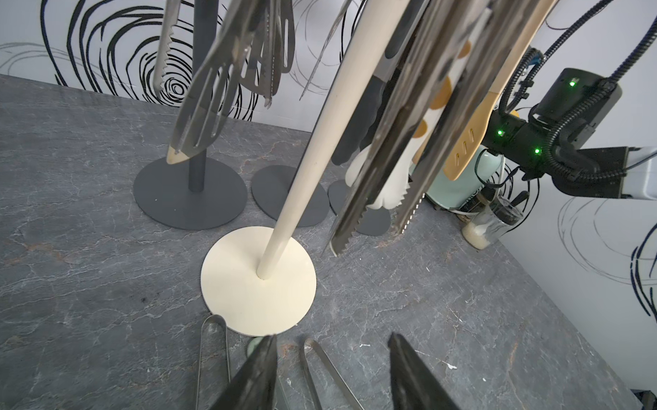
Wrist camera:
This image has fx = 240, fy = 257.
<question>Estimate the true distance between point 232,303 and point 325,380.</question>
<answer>5.0 inches.</answer>
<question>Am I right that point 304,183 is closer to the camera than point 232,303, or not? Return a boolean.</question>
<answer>True</answer>
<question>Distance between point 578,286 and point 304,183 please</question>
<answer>28.5 inches.</answer>
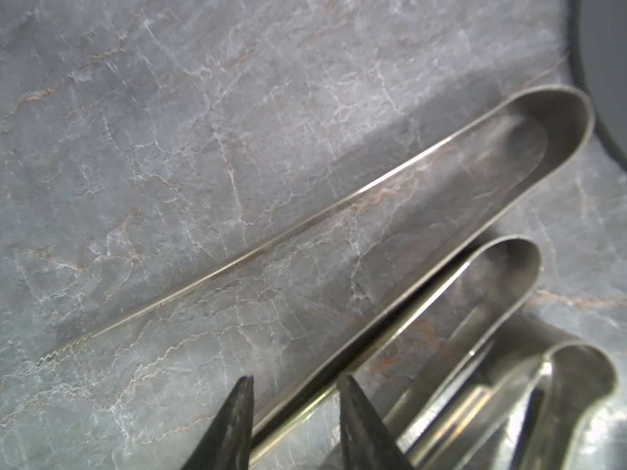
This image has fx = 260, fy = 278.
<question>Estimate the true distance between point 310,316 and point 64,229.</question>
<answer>5.4 inches.</answer>
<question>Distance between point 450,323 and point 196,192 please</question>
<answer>4.7 inches.</answer>
